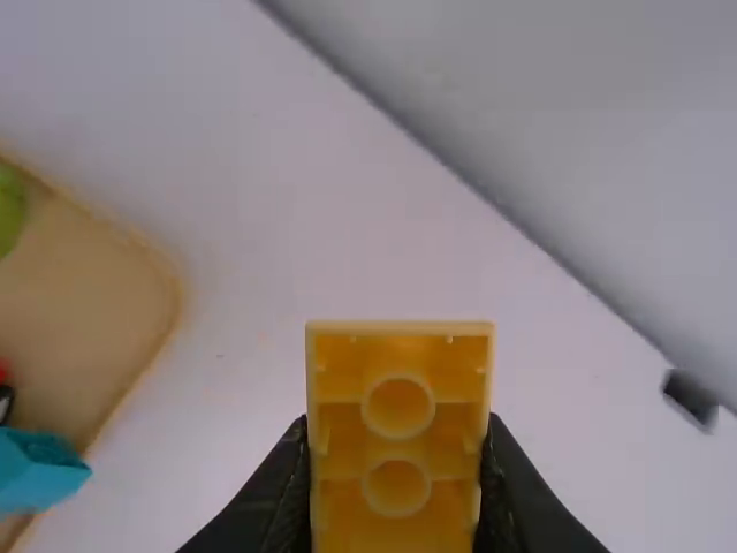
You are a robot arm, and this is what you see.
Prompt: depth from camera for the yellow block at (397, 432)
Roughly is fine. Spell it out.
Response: eight centimetres

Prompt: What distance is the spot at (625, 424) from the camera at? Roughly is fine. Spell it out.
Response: thirty-five centimetres

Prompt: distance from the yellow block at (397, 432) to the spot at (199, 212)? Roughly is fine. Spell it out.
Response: twenty-one centimetres

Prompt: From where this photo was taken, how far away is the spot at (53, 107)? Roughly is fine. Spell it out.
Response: twenty-three centimetres

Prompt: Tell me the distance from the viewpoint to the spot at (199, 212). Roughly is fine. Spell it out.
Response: twenty-five centimetres

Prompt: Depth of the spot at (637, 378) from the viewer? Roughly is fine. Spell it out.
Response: thirty-six centimetres

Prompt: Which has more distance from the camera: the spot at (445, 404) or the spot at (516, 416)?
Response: the spot at (516, 416)

